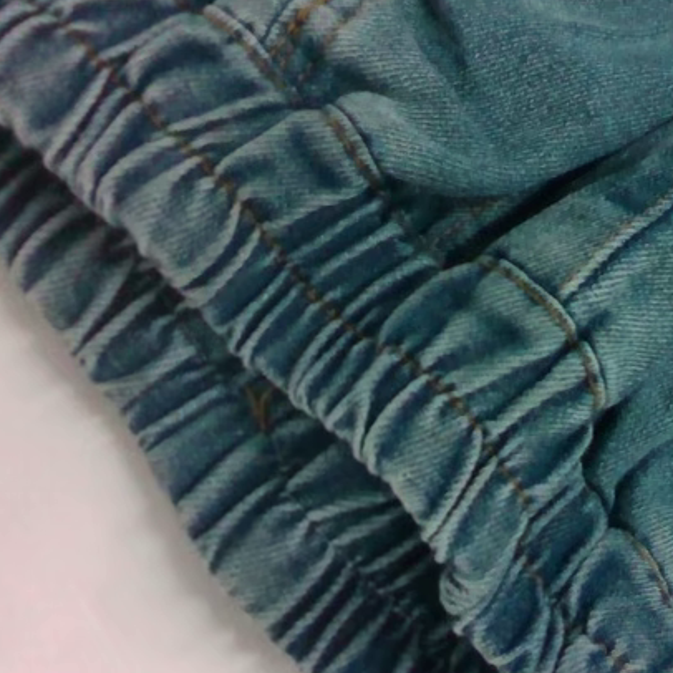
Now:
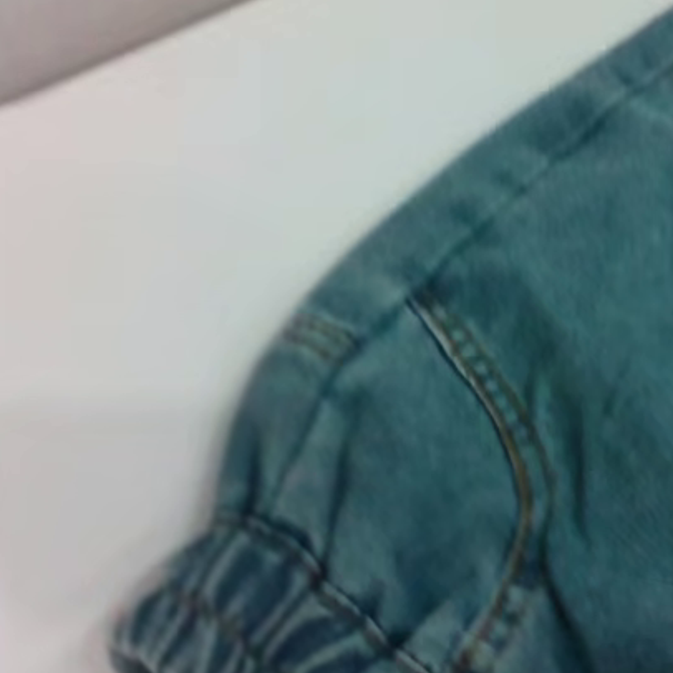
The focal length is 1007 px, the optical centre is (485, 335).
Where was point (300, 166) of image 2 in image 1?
out of view
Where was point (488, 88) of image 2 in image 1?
out of view
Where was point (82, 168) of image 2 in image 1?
out of view
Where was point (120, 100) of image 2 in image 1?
out of view
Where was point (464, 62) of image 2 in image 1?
out of view
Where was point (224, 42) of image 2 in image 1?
out of view
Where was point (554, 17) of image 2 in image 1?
out of view
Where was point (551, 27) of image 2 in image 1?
out of view
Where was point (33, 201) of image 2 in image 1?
out of view
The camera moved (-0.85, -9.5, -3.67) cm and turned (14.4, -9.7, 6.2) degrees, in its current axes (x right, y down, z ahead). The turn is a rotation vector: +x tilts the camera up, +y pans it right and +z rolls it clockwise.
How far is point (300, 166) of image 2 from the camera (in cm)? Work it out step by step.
In image 1: out of view, so can't triangulate
Depth by eye ≈ 31.1 cm
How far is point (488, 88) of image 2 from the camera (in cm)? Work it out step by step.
In image 1: out of view, so can't triangulate
Depth by eye ≈ 33.7 cm
